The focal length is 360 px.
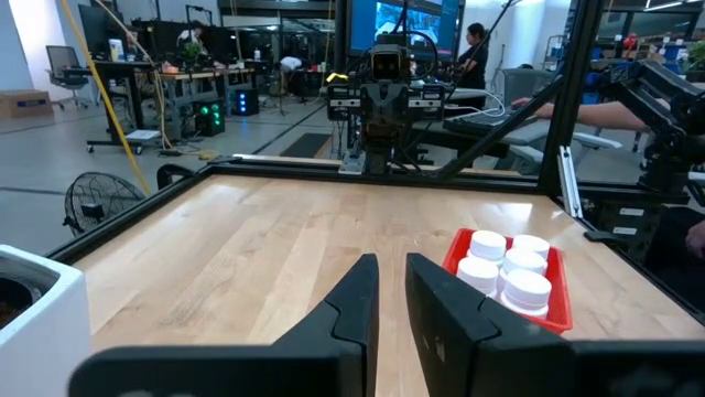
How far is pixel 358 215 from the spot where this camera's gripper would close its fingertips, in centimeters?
47.7

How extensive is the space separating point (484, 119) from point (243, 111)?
14.233 ft

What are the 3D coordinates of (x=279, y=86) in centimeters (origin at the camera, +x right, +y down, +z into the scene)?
(-99.9, -150.9, 466.8)

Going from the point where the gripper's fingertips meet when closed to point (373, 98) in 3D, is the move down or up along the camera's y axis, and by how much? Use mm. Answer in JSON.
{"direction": "up", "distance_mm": 168}

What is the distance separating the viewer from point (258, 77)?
472.0cm

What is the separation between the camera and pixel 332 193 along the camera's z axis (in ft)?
2.215

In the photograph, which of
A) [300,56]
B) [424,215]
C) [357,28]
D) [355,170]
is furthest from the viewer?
[300,56]

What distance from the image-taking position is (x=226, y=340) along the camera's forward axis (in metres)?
0.315

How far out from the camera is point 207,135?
4.004 m

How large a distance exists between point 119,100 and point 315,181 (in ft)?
13.371

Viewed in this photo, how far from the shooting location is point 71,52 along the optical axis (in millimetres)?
3933

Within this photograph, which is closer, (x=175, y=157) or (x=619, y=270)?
(x=619, y=270)

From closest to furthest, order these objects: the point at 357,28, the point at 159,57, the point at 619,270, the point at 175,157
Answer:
the point at 619,270, the point at 357,28, the point at 175,157, the point at 159,57

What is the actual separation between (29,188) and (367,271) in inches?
131.75

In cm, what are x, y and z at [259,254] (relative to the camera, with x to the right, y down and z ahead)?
(-12.3, 6.7, 45.7)

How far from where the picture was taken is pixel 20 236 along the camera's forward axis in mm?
1891

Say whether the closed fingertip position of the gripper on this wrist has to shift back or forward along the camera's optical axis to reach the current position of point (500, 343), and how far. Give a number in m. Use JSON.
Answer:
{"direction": "back", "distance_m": 0.053}

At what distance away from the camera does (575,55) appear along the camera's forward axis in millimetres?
630

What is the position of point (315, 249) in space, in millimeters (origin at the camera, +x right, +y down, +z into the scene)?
(-53, 63, 473)

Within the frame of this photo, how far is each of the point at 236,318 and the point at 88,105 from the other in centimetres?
570.3

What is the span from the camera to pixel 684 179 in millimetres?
695

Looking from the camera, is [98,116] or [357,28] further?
[98,116]

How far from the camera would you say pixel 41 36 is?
12.979ft

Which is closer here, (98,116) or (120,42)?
(120,42)

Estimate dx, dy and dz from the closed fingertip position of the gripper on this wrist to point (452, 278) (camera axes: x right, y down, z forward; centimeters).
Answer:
(1.3, -0.1, -2.4)

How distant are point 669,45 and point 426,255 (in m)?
4.999

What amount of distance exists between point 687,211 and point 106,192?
2.003 m
